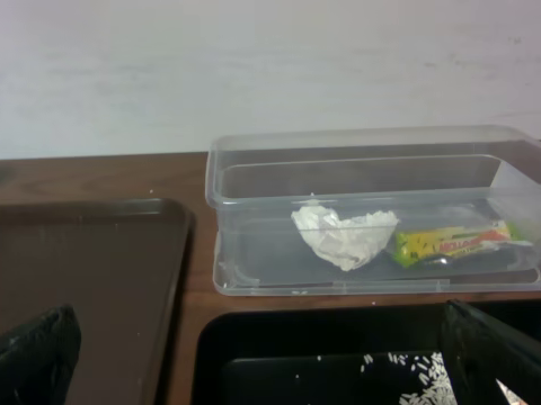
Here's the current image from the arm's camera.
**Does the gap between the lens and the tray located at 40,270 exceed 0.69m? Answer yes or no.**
no

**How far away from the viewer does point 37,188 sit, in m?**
0.509m

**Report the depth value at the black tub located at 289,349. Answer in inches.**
10.7in

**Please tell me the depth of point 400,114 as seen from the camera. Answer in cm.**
58.9cm

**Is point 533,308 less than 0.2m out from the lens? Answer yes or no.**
no

